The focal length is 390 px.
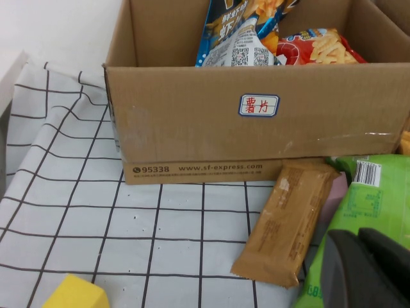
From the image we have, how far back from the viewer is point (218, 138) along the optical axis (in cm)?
41.5

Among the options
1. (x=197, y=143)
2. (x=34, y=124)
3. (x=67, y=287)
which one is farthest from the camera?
(x=34, y=124)

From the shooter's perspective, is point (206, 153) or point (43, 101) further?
point (43, 101)

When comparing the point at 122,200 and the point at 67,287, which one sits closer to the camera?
the point at 67,287

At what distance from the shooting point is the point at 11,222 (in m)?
0.415

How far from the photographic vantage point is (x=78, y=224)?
41.6cm

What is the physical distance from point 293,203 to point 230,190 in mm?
92

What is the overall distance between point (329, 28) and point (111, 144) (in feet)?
1.066

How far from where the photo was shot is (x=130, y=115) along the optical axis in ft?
1.265

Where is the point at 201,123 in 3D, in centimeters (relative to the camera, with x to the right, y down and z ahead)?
(-0.1, -3.7, 39.9)

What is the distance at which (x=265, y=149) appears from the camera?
430mm

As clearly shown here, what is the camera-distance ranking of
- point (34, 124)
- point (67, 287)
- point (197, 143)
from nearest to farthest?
1. point (67, 287)
2. point (197, 143)
3. point (34, 124)

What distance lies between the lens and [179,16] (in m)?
0.526

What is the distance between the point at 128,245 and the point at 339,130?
253 mm

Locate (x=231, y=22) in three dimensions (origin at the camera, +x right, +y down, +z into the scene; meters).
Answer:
(0.036, -0.175, 0.499)

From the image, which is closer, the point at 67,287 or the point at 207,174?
the point at 67,287

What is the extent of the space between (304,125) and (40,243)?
29.9 cm

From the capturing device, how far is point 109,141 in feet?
1.724

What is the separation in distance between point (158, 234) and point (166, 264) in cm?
3.8

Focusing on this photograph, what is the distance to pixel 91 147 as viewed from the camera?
514 millimetres

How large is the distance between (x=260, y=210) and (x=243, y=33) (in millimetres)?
199

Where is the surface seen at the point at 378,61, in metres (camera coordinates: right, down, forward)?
(0.208, -0.116, 0.462)

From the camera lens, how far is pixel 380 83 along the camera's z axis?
0.379 m
